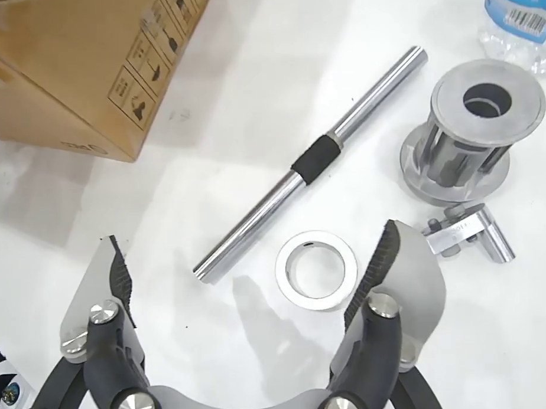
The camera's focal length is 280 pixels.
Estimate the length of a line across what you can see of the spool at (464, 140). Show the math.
True size ≈ 7.8 cm
Edges: (427, 201), (512, 65)
Apparent size = √((512 − 427)² + (201 − 65)²) = 160 px
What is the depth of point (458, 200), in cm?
15.5
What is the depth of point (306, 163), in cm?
19.1
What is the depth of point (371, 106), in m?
0.19
